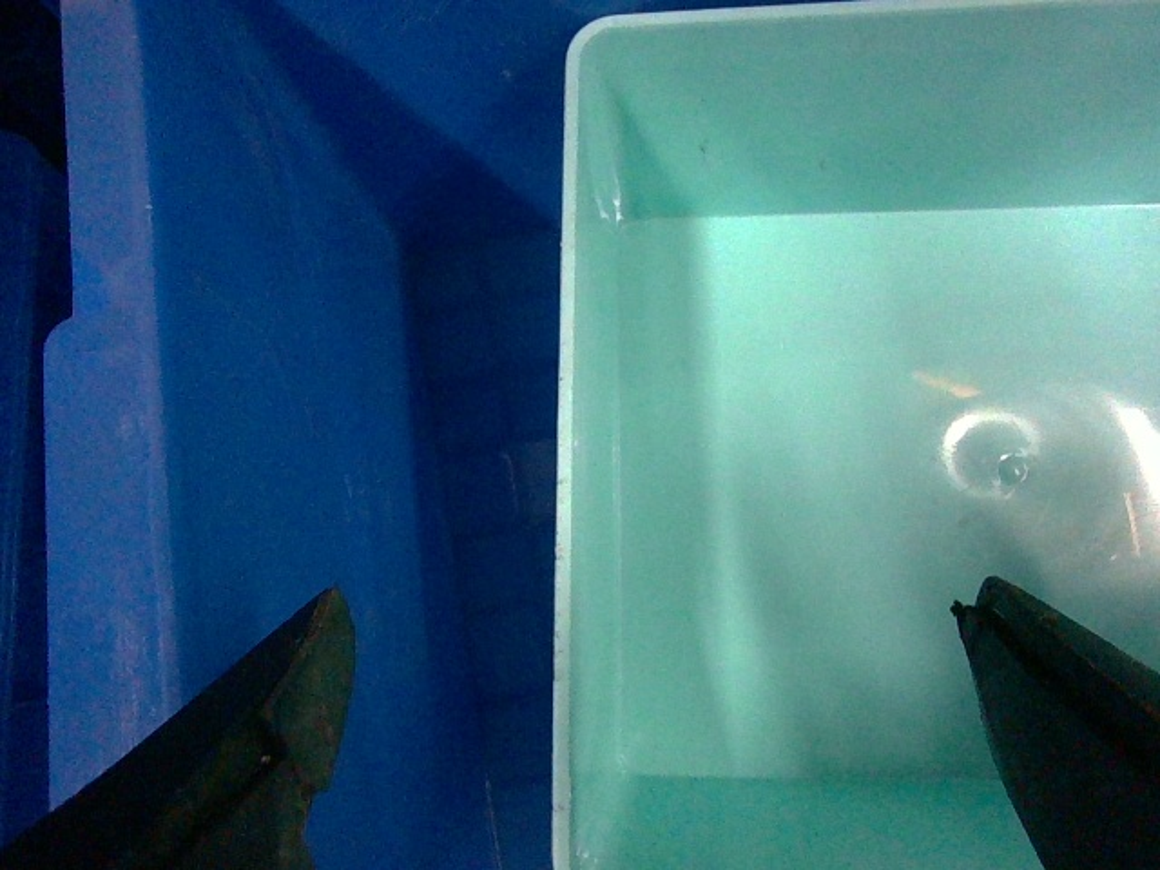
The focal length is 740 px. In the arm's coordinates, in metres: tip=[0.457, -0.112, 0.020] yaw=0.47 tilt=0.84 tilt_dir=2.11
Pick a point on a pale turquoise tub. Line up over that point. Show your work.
Pale turquoise tub: pixel (860, 390)
Where the gripper would land: (673, 657)
Gap right in the picture ≈ 0.074 m
Gap up in the picture ≈ 0.093 m
Picture right, in the arm's axes = (cos(yaw), sin(yaw)) = (cos(0.47), sin(0.47)) = (0.892, 0.453)
Picture up, in the arm's axes = (-sin(yaw), cos(yaw)) = (-0.453, 0.892)
Move = gap right * picture right + gap up * picture up = 0.074 * (0.892, 0.453) + 0.093 * (-0.453, 0.892) = (0.024, 0.116) m
Target = tip + move = (0.457, -0.112) + (0.024, 0.116) = (0.481, 0.004) m
Length of the move = sqrt(0.024^2 + 0.116^2) = 0.118 m
Lined up to begin with (within 0.02 m)? 0.118 >= 0.02, so no
